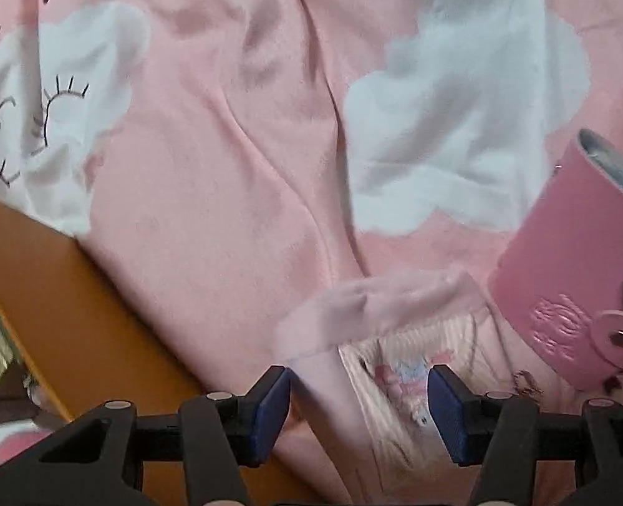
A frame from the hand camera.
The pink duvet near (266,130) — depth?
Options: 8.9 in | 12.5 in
8.9 in
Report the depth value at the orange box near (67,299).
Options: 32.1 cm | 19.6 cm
19.6 cm
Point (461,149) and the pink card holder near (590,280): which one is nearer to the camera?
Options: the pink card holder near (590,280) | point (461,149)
the pink card holder near (590,280)
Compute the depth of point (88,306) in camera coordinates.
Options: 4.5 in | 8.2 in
8.2 in
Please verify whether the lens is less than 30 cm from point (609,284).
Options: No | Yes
Yes
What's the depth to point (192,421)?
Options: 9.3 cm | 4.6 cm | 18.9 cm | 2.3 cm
9.3 cm
